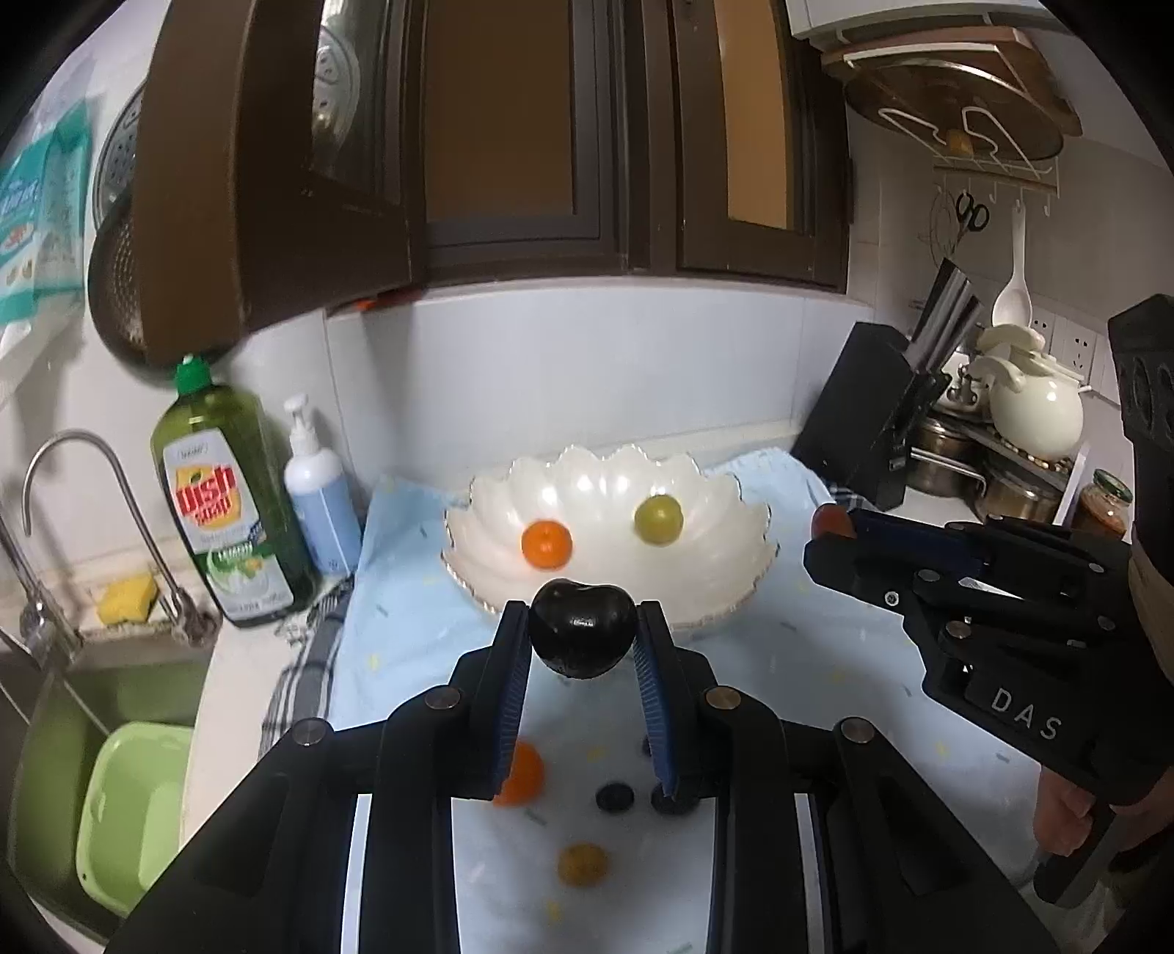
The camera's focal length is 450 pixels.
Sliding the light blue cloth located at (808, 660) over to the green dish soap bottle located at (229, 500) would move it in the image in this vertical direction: up.
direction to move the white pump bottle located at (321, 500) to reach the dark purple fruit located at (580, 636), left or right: right
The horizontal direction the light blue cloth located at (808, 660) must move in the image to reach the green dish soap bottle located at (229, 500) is left.
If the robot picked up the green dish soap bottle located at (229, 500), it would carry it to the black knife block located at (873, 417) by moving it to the right in the frame.
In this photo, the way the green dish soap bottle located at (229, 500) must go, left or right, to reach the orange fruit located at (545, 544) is right.
